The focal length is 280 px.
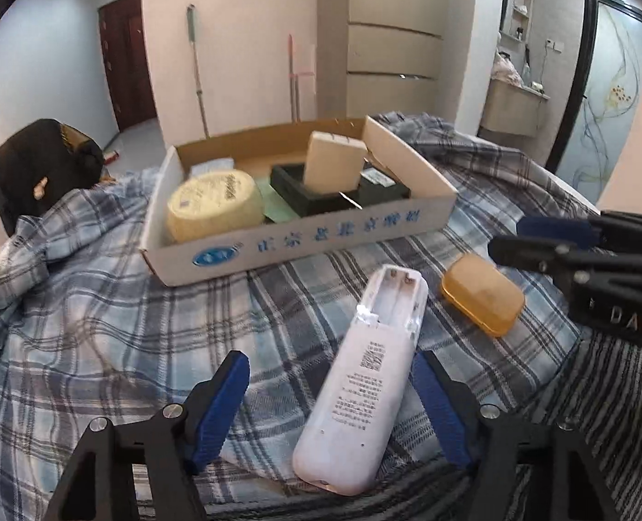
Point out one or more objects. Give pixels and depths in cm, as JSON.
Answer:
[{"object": "white remote", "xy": [364, 379], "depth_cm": 12.7}]

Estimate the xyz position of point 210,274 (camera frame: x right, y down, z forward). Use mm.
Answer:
(-78, 9, 189)

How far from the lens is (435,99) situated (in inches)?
49.84

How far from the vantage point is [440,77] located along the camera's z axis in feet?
3.829

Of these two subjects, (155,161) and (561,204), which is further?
(155,161)

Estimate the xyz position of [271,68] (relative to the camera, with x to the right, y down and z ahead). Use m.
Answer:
(-0.290, -1.101, 1.315)

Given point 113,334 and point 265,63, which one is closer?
point 113,334

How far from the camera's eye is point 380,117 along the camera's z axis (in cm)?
44.0

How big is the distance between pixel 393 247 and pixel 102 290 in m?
0.243

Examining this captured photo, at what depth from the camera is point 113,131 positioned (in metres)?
2.867

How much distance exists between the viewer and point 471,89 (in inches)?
51.85

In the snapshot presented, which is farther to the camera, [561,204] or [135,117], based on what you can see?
[135,117]

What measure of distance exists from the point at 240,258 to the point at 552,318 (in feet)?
0.804

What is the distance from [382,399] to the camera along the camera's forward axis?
11.8 cm

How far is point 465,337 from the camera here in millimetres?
160

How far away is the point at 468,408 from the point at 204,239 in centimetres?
16.4

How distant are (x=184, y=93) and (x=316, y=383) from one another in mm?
1677

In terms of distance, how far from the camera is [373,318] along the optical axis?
15.7 cm
